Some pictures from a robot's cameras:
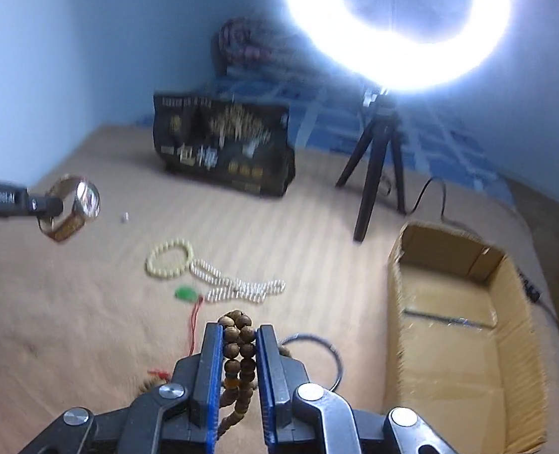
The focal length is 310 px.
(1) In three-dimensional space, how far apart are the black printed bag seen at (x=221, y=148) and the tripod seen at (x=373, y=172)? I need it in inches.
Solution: 8.9
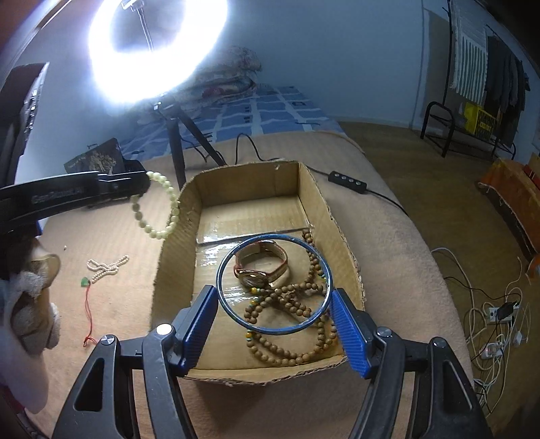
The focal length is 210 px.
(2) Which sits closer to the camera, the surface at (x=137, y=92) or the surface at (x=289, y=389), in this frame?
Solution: surface at (x=289, y=389)
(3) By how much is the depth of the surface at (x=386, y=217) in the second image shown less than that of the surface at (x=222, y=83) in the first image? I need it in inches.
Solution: 30.6
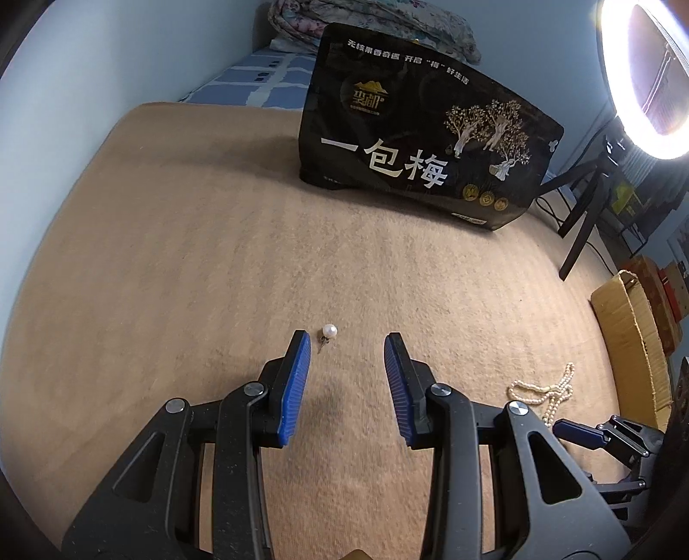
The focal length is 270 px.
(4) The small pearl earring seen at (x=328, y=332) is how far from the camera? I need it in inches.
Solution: 6.0
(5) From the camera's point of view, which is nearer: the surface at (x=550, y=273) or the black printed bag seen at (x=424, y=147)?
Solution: black printed bag seen at (x=424, y=147)
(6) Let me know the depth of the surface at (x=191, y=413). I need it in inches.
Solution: 2.6
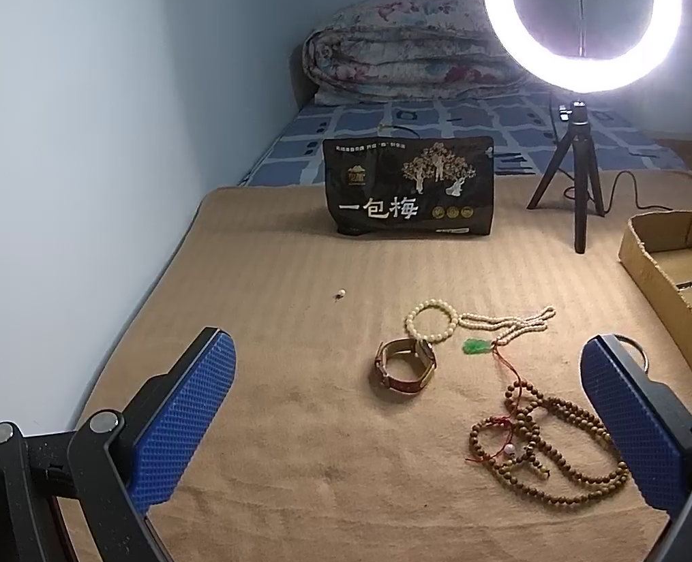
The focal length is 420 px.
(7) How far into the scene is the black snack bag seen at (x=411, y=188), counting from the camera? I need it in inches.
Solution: 22.0
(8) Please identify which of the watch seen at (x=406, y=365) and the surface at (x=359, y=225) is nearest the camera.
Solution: watch seen at (x=406, y=365)
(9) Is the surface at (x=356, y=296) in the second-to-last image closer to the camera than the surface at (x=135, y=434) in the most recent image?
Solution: no
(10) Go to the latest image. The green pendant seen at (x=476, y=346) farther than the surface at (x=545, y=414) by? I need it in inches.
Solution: 3.1
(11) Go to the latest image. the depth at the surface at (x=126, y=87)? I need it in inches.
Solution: 18.7
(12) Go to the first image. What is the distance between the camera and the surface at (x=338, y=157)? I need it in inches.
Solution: 23.7
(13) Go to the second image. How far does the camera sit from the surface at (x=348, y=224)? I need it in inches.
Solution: 11.2
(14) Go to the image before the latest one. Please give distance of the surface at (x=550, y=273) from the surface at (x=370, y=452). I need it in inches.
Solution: 11.6
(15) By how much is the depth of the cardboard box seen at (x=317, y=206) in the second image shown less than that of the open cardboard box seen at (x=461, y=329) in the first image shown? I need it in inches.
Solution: 2.4
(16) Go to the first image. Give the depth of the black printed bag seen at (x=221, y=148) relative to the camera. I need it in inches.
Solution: 18.0
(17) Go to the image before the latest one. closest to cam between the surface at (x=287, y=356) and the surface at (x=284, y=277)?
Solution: surface at (x=287, y=356)
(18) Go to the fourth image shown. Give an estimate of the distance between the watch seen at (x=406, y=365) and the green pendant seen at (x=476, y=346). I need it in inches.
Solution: 2.9
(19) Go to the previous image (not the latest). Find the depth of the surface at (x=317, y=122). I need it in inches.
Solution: 7.2
